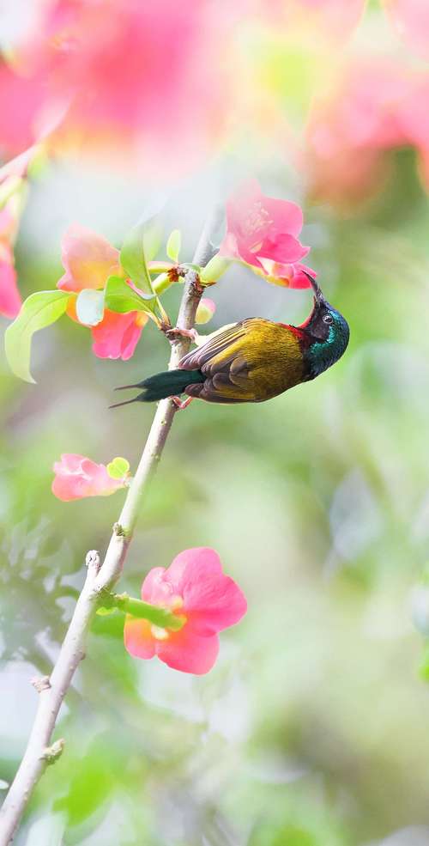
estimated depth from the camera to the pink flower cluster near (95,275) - 17.6 inches
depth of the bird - 18.7 inches
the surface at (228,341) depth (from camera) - 18.5 inches
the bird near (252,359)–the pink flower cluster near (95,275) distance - 2.6 inches
